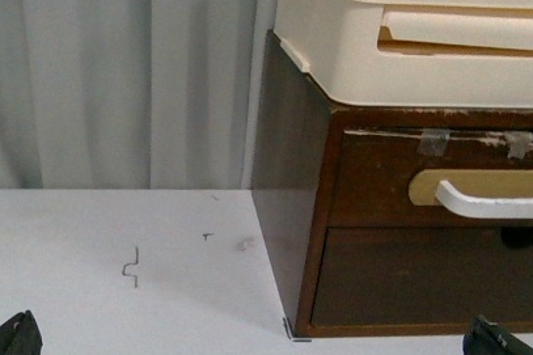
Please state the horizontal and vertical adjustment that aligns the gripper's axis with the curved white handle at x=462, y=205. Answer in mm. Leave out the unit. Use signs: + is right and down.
[182, 112]

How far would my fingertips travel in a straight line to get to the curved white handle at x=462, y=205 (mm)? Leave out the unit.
323

